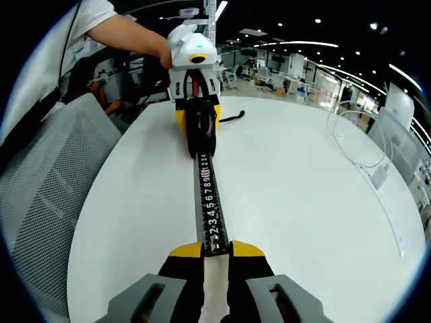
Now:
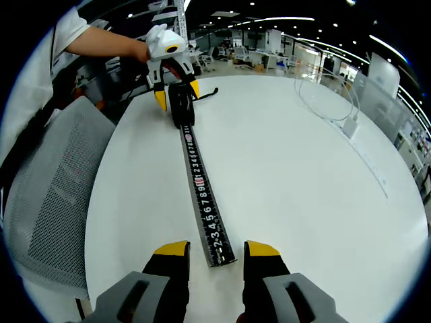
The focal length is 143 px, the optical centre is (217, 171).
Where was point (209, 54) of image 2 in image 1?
[232, 71]
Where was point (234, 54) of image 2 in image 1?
[257, 74]
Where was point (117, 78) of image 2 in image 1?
[137, 79]
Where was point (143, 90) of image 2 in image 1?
[162, 97]
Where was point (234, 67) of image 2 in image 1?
[255, 88]
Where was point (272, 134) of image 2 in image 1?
[304, 181]
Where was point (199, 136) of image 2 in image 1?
[218, 173]
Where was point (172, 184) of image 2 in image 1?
[175, 237]
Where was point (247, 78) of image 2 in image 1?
[274, 103]
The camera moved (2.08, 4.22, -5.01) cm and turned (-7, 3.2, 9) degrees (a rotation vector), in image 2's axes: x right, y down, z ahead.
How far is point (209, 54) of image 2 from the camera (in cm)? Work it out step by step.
Same point in image 1: (232, 71)
Lens distortion: too large to triangulate
Depth ≈ 369.5 cm
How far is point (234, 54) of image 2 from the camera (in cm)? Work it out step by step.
Same point in image 1: (257, 74)
Lens distortion: too large to triangulate
Depth ≈ 357.2 cm
